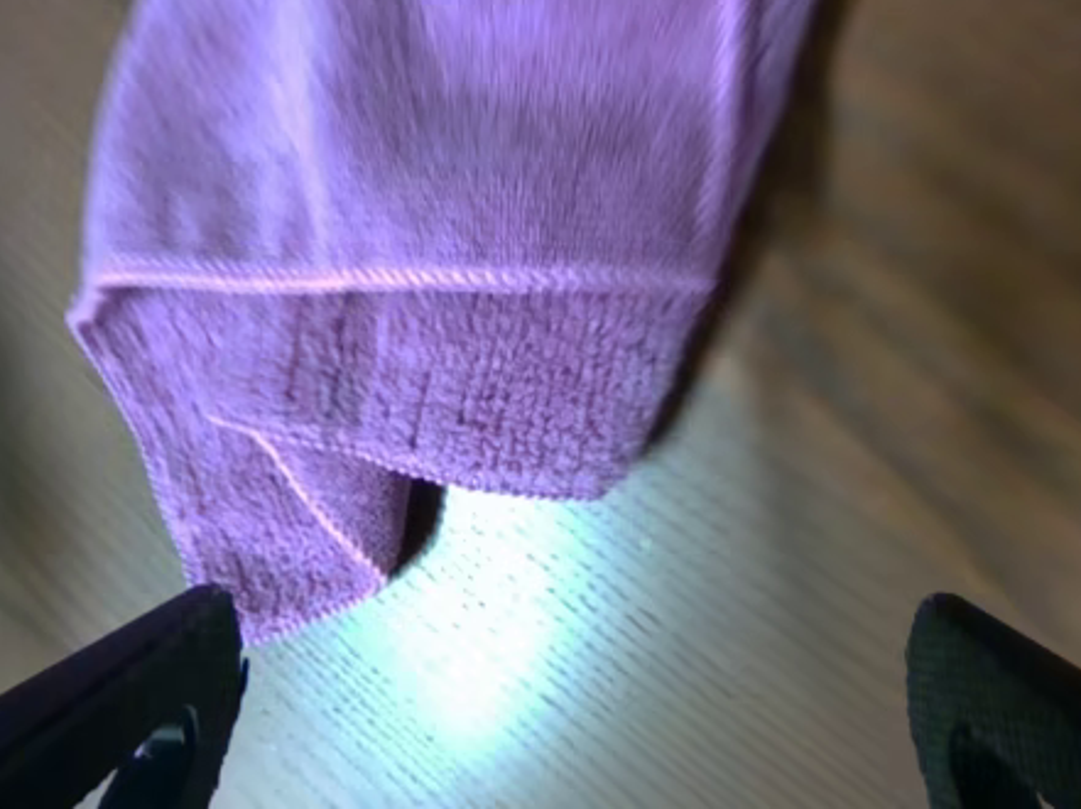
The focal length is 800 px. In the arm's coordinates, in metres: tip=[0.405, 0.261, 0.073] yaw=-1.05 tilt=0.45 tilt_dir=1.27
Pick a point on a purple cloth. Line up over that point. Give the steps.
Purple cloth: pixel (439, 113)
Spot straight below the gripper: (690, 486)
Error right in the picture ≈ -0.042 m
Error up in the picture ≈ 0.076 m
Picture right, in the arm's axes = (cos(yaw), sin(yaw)) = (cos(-1.05), sin(-1.05)) = (0.498, -0.867)
Picture up, in the arm's axes = (-sin(yaw), cos(yaw)) = (0.867, 0.498)
Move = error right × picture right + error up × picture up = -0.042 × (0.498, -0.867) + 0.076 × (0.867, 0.498) = (0.045, 0.074) m
New position = tip + move = (0.405, 0.261) + (0.045, 0.074) = (0.450, 0.335) m
Distance to move = √(0.045² + 0.074²) = 0.087 m
Lined up before the move (within 0.02 m)? 0.087 ≥ 0.02, so no
